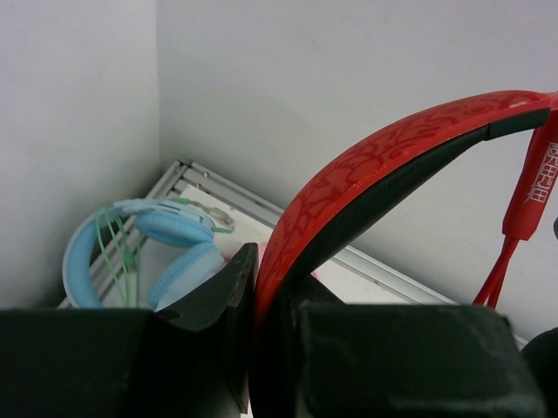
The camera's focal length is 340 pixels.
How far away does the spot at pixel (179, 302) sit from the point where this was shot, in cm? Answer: 8.5
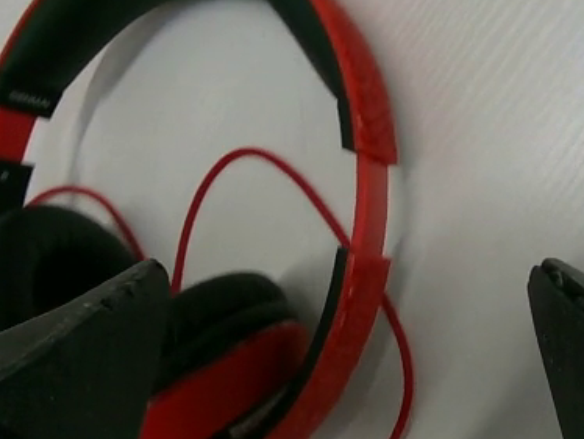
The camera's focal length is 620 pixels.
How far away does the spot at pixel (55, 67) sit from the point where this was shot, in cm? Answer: 24.9
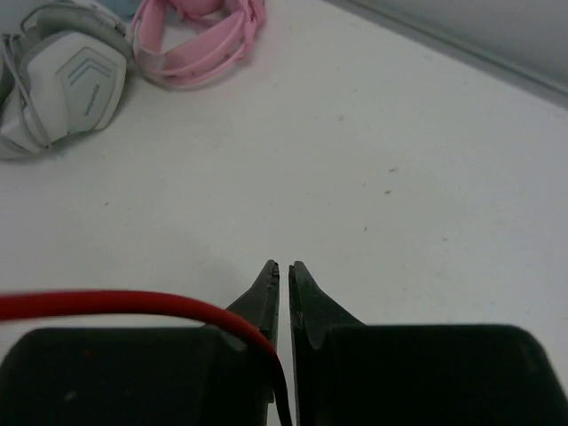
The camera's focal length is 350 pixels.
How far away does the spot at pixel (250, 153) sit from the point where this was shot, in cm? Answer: 38.7
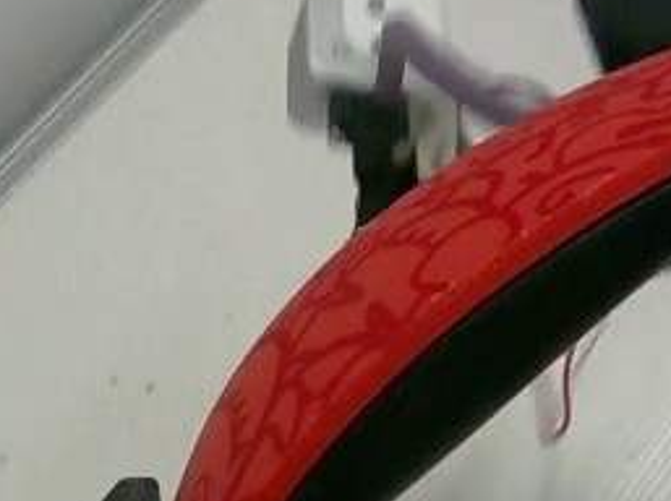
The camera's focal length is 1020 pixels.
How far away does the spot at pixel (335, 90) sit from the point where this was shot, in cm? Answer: 30.9
